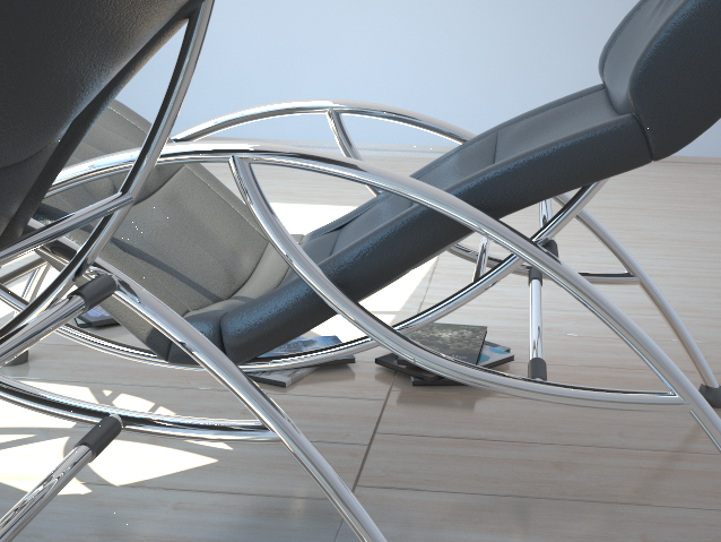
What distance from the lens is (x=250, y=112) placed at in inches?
90.3

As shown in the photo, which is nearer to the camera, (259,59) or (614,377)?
(614,377)

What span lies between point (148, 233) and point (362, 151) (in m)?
4.51

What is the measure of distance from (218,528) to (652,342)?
2.64ft

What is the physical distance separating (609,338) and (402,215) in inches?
53.4

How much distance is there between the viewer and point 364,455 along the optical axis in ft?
6.64

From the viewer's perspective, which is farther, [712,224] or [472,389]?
[712,224]

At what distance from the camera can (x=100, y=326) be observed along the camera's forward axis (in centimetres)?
284

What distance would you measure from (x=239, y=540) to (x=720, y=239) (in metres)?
2.92

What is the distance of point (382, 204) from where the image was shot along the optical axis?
2128 mm

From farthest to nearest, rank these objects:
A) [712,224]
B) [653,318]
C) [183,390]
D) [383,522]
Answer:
[712,224] → [653,318] → [183,390] → [383,522]

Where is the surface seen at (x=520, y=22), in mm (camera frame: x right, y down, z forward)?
(971, -1506, 6081)

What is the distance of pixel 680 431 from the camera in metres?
2.13

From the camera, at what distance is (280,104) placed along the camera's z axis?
2279 millimetres

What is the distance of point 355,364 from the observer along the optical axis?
2546 mm

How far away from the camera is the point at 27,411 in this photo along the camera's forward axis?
225cm

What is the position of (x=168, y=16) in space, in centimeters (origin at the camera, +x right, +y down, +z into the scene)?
(-20, -27, 109)

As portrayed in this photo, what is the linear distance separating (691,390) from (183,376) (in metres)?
1.34

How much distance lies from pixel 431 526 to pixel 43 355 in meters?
1.28

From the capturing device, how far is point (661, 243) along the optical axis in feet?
12.9

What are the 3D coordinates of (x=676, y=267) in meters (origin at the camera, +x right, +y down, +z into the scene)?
(1.14, -0.01, 3.55)

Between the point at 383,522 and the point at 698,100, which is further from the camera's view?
the point at 383,522

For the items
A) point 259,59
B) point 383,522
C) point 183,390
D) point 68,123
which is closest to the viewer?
point 68,123
